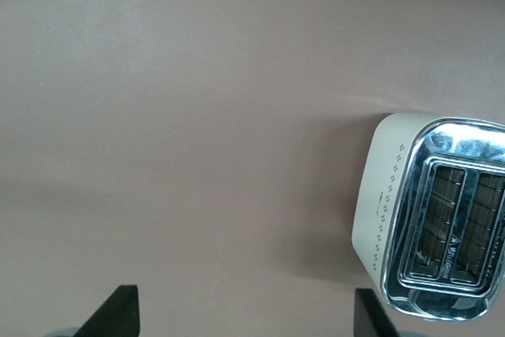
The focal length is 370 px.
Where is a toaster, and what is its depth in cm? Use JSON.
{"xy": [445, 186], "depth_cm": 44.5}
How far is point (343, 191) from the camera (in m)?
0.608
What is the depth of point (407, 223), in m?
0.428
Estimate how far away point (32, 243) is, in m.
0.610
